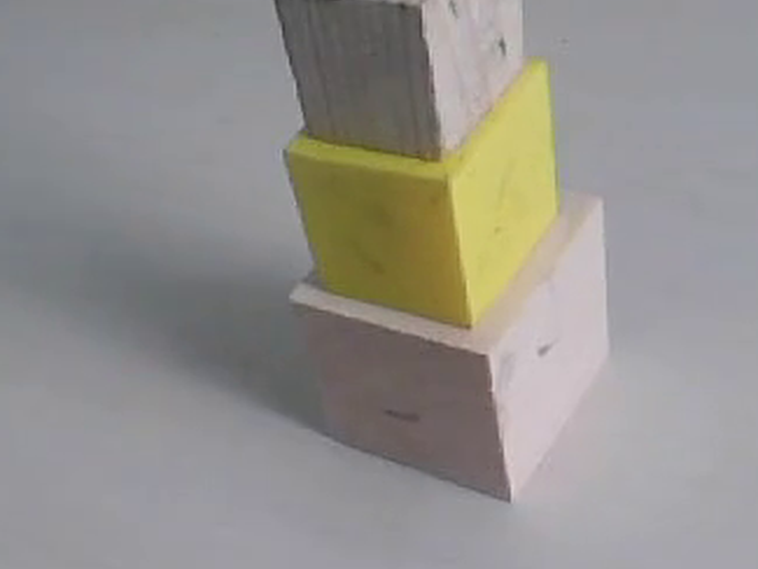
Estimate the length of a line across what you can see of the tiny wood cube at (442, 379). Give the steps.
Real span ≈ 10.9 cm
Edges: (328, 418), (607, 325)
Span in pixels = √((607 − 328)² + (418 − 325)²) = 294 px
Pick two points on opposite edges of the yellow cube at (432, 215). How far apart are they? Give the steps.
Real span ≈ 8.2 cm
Edges: (313, 254), (555, 176)
Span in pixels = √((555 − 313)² + (254 − 176)²) = 254 px
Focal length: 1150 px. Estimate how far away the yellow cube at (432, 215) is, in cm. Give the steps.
Distance from the camera = focal length × real span / span in pixels = 1150 × 8.2 / 254 = 37.1 cm
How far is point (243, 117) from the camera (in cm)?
62.7
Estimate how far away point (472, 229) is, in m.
0.34
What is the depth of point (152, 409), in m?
0.50
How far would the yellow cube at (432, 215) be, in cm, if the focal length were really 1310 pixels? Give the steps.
Distance from the camera = focal length × real span / span in pixels = 1310 × 8.2 / 254 = 42.3 cm
